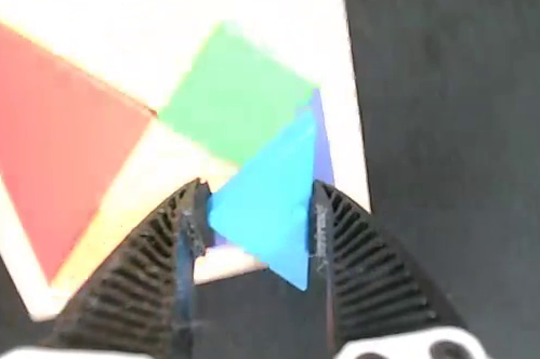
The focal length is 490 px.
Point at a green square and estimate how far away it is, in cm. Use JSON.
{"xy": [236, 92], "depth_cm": 15.1}
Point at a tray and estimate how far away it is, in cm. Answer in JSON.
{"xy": [341, 43], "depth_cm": 16.0}
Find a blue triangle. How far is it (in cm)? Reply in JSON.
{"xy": [268, 199], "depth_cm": 13.8}
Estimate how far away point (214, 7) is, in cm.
14.9
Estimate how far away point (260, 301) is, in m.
0.19
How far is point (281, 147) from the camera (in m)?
0.14
